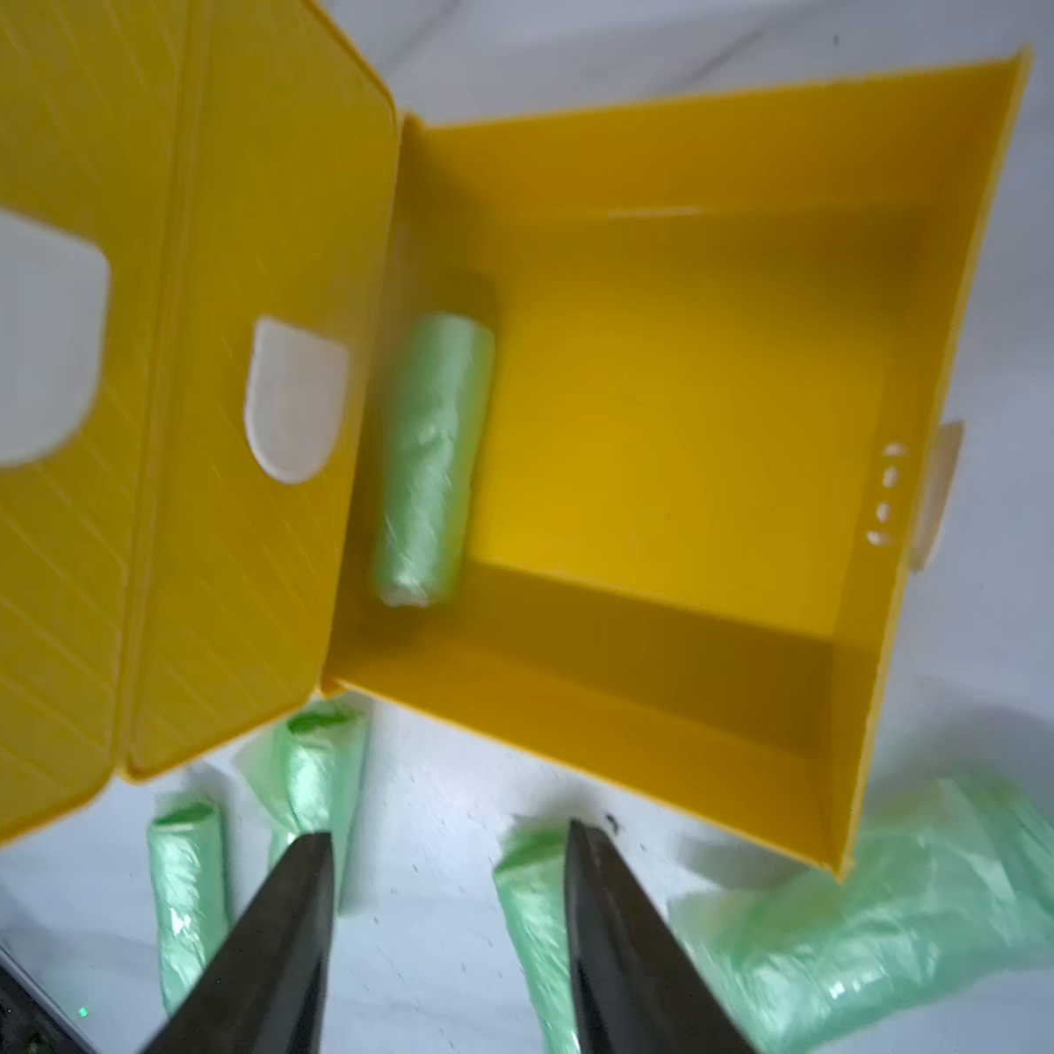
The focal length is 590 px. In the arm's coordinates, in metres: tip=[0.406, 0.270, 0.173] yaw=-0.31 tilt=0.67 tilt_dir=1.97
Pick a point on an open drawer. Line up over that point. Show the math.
Open drawer: at (675, 410)
Where the gripper would land: (630, 676)
Offset right in the image ≈ 0.018 m
Offset up in the image ≈ 0.096 m
Image right, in the arm's axes = (cos(yaw), sin(yaw)) = (cos(-0.31), sin(-0.31)) = (0.952, -0.305)
Image up, in the arm's axes = (-sin(yaw), cos(yaw)) = (0.305, 0.952)
Move = offset right × image right + offset up × image up = 0.018 × (0.952, -0.305) + 0.096 × (0.305, 0.952) = (0.046, 0.086) m
New position = tip + move = (0.406, 0.270) + (0.046, 0.086) = (0.452, 0.356) m
Length of the move = √(0.046² + 0.086²) = 0.098 m
Lined up already (within 0.02 m)? 0.098 ≥ 0.02, so no
